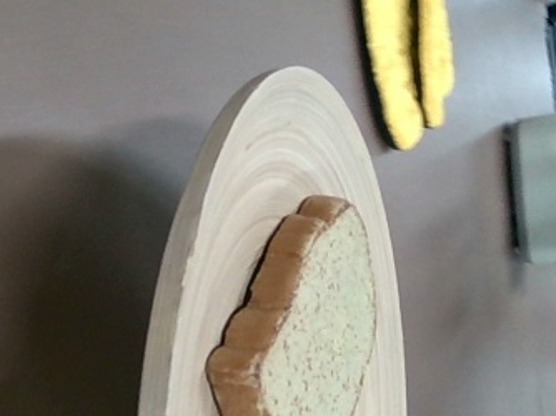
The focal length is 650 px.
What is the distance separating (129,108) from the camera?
31.4 centimetres

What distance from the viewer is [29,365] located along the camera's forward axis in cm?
24.2

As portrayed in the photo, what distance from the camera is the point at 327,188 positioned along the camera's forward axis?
32.5 cm

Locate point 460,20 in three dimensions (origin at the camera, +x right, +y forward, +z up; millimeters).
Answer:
(245, 948, 254)

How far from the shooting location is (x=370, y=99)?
23.87 inches

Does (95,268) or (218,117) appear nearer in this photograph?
(218,117)

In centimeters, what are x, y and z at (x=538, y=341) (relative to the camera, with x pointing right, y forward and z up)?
(49.9, 130.3, -26.2)

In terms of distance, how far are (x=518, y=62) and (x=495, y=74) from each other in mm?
260

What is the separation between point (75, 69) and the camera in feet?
0.935

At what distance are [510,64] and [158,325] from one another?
1229 mm

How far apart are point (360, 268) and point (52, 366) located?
0.521 ft

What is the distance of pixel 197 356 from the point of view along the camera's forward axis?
0.695 ft

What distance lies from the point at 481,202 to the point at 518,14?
607 millimetres

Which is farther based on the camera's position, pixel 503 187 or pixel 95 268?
pixel 503 187

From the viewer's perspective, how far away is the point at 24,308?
24.4 centimetres

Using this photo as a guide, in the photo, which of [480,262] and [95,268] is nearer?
[95,268]

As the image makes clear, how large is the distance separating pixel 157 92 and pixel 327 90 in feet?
0.310

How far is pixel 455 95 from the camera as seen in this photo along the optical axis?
34.80 inches

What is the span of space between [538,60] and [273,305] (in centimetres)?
150.0

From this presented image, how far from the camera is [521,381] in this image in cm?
112.1

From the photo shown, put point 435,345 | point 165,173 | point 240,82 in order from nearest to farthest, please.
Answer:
point 165,173, point 240,82, point 435,345

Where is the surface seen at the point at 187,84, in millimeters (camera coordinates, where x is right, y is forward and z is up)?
(-51, 360, 68)

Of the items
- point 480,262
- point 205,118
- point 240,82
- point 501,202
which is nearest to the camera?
point 205,118
